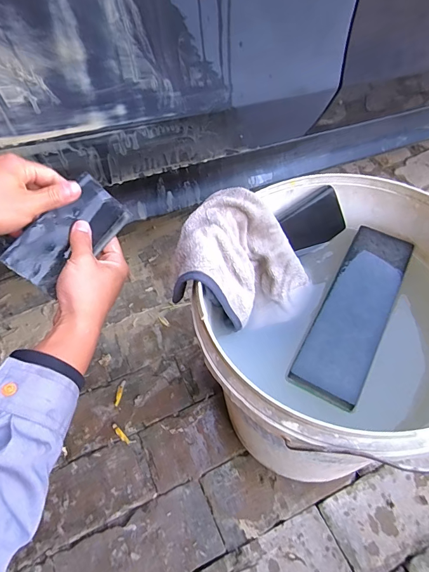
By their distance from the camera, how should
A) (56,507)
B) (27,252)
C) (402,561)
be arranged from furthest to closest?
(56,507) → (402,561) → (27,252)

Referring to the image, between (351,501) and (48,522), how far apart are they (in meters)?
0.463

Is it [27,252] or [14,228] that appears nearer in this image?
[14,228]

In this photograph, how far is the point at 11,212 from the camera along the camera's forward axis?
36.5 centimetres

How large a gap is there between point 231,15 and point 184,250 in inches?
11.33

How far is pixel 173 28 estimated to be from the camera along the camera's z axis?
1.340 ft

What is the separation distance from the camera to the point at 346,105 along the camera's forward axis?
727 millimetres

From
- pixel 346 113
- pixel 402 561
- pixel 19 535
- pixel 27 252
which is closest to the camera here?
pixel 19 535

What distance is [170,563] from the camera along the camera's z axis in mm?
511

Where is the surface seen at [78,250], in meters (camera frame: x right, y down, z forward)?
(-0.154, -0.040, 0.408)

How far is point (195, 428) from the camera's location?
2.034ft

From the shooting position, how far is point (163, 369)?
69.2cm

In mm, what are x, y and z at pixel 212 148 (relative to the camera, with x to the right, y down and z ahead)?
(-4, -221, 580)

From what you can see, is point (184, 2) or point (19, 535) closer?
point (19, 535)

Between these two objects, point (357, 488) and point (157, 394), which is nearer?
point (357, 488)

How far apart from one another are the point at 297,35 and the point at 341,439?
18.75 inches

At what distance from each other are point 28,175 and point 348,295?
0.378 m

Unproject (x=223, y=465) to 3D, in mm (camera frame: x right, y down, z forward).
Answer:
(15, 292, 584)

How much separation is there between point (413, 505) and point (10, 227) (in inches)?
25.71

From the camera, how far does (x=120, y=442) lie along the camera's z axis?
24.24 inches

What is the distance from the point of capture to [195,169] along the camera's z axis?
24.62 inches

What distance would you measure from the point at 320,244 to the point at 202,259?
0.622 feet

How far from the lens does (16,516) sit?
0.927ft
